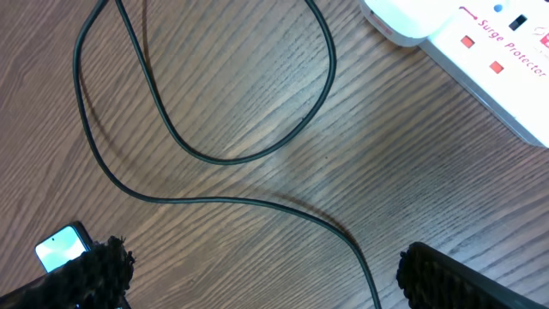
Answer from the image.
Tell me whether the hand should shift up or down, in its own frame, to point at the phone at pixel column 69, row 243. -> down
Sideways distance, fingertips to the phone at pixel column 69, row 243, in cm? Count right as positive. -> -22.0
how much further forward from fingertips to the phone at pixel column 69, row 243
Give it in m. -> 0.158
